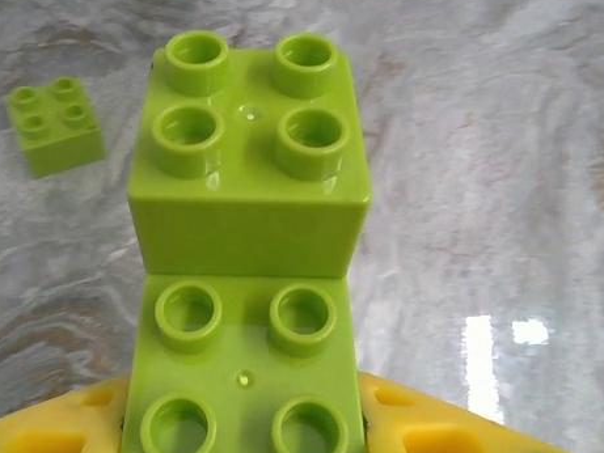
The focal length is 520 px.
How wide is the loose lime lego brick, so I know how far to open the claw? No need to be exact. Say it as you would aloud.
Answer: Thirty-one millimetres.
